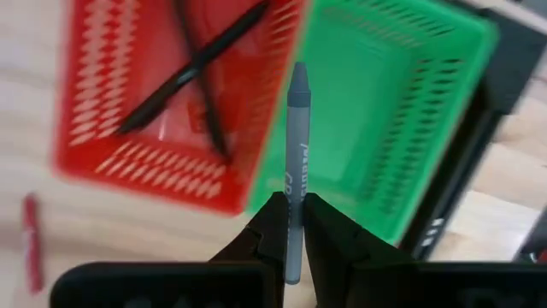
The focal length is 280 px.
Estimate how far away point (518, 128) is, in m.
0.247
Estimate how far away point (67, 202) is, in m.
0.220
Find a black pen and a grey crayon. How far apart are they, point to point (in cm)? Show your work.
Black pen: at (152, 106), depth: about 19.8 cm
Grey crayon: at (299, 95), depth: about 8.8 cm
Difference in the image plane: about 9.5 cm
Depth difference = 19.8 - 8.8 = 11.0 cm
Total distance = sqrt(difference in the image plane^2 + depth difference^2) = sqrt(9.5^2 + 11.0^2) = 14.5 cm
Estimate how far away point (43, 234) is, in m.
0.225
